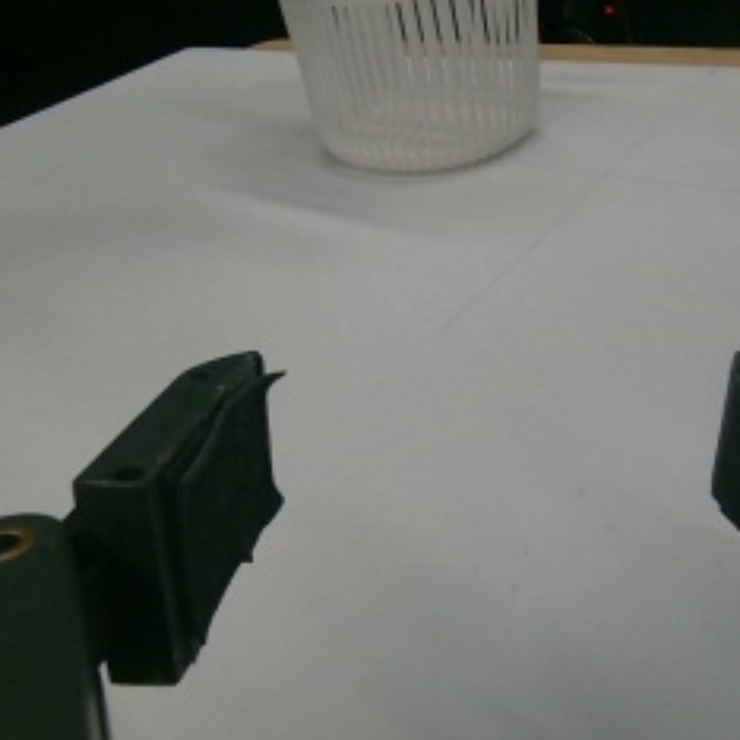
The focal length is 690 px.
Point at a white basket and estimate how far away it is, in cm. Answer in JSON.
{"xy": [419, 67], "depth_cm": 30.8}
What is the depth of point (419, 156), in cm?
33.4
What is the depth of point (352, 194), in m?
0.341
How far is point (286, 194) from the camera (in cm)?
35.4
